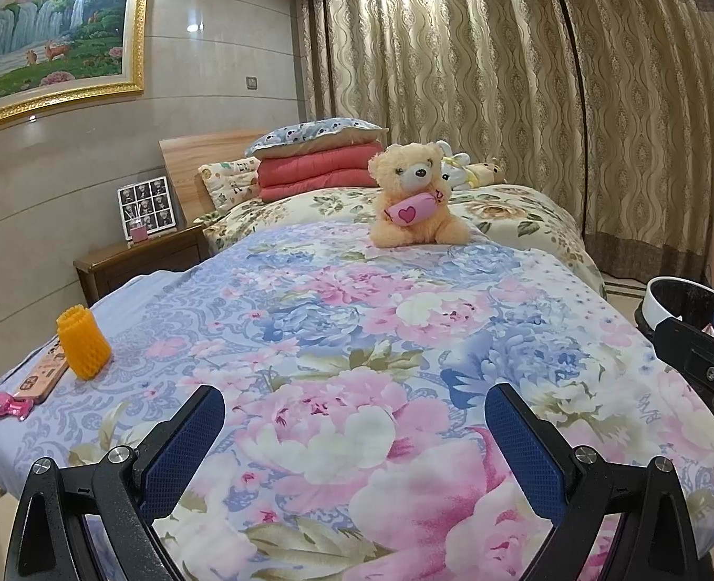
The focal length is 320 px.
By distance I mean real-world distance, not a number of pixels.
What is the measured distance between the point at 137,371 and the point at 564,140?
2057 mm

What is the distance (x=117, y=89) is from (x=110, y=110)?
110 millimetres

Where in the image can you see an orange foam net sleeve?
(82,342)

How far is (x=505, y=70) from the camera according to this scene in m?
1.412

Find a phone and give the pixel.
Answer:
[43,376]

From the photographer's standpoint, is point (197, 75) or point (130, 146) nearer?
point (130, 146)

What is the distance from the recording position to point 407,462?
183 mm

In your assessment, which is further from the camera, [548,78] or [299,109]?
[299,109]

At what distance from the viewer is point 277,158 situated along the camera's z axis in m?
1.303

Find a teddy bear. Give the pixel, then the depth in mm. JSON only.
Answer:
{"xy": [415, 195], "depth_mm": 556}

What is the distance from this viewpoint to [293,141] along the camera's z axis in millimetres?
1255

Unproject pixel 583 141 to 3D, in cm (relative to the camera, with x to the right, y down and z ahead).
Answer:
(125.8, -82.7, 133.4)

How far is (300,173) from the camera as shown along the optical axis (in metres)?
1.302

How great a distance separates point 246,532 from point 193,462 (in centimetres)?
10.5

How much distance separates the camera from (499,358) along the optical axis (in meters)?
0.269

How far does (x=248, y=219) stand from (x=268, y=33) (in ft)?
5.395

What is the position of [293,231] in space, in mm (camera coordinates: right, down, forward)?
(-163, -154, 824)

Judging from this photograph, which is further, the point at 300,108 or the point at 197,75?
the point at 300,108

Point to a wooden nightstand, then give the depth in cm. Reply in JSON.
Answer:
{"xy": [140, 258], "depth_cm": 101.1}

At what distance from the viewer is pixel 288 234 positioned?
0.794 meters

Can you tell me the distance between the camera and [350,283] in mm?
470
